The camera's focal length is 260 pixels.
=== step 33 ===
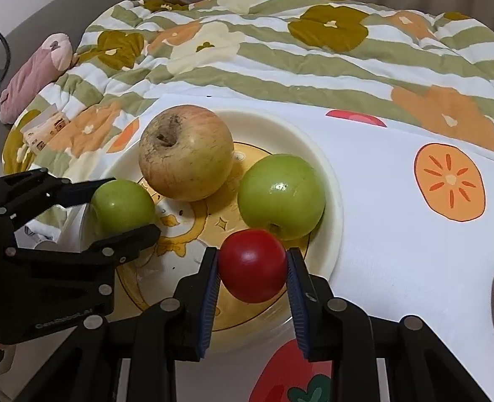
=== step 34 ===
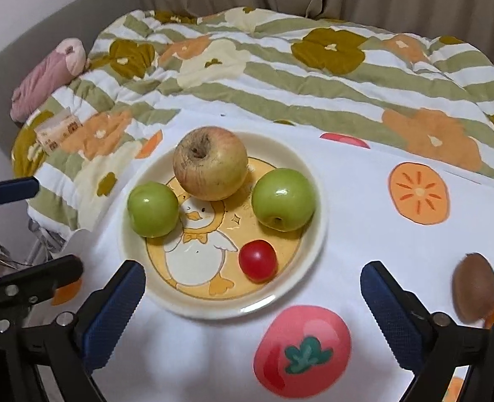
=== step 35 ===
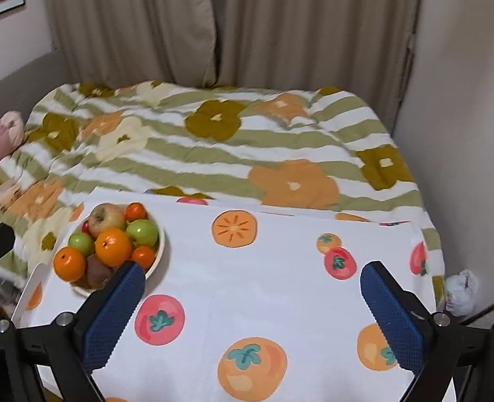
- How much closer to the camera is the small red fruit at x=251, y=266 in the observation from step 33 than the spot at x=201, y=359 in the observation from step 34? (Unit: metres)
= 0.083
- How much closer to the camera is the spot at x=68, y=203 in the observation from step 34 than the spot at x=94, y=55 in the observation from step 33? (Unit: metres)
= 0.141
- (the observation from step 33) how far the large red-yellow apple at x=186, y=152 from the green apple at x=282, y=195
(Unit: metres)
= 0.064
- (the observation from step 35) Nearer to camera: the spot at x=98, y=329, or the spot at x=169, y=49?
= spot at x=98, y=329
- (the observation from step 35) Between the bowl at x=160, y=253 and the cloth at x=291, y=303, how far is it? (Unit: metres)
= 0.213
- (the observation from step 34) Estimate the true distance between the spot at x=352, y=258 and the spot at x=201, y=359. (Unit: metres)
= 0.159
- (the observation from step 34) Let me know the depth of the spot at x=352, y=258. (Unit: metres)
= 0.215
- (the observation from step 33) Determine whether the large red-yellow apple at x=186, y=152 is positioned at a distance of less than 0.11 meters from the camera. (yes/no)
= no
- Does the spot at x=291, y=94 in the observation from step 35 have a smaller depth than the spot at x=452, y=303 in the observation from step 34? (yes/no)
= no
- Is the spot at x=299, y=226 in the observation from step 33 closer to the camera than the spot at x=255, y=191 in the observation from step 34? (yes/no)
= yes
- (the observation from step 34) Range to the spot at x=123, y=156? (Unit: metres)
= 0.611
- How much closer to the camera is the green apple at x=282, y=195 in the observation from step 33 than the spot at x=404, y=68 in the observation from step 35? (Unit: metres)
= 0.884
